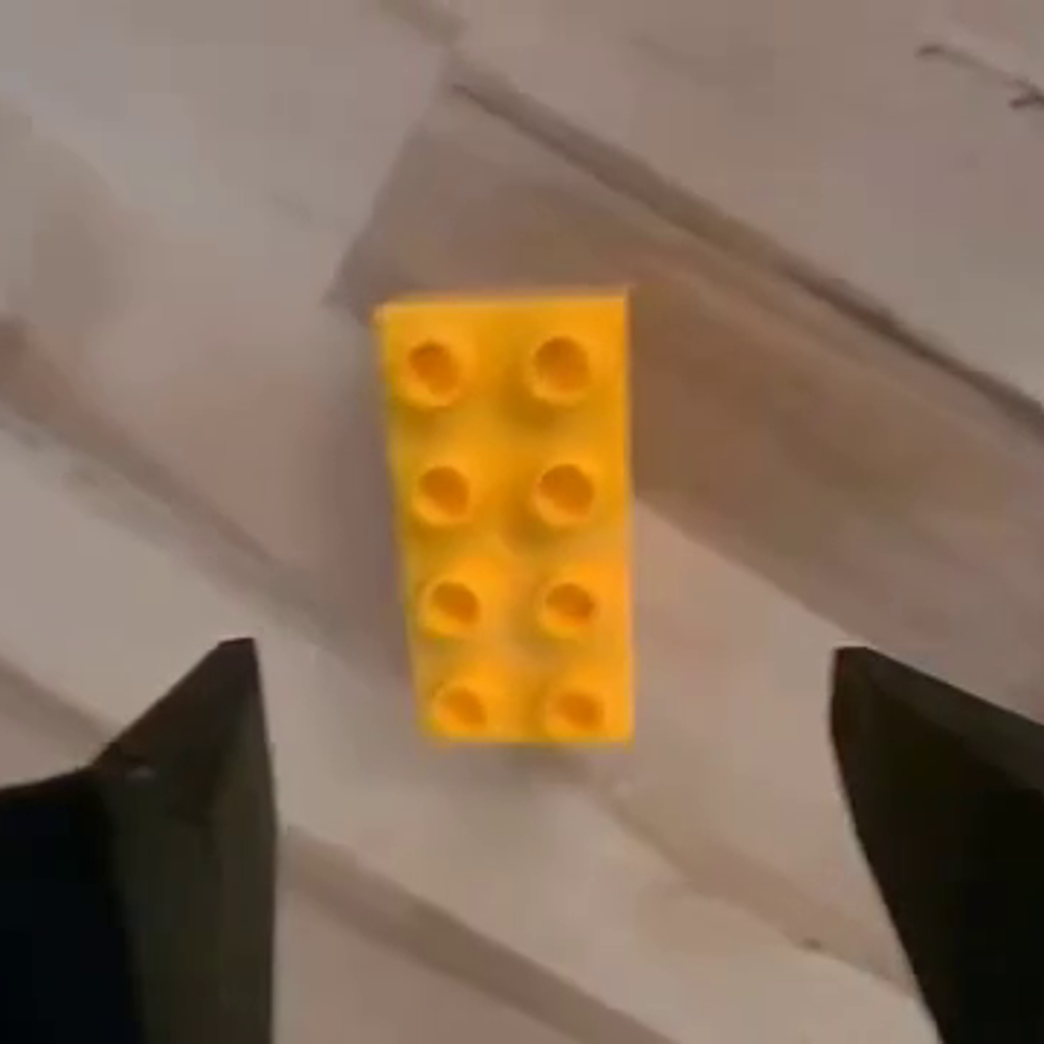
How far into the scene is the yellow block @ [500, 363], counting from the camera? ~12.0 centimetres
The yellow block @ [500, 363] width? ~3.1 centimetres
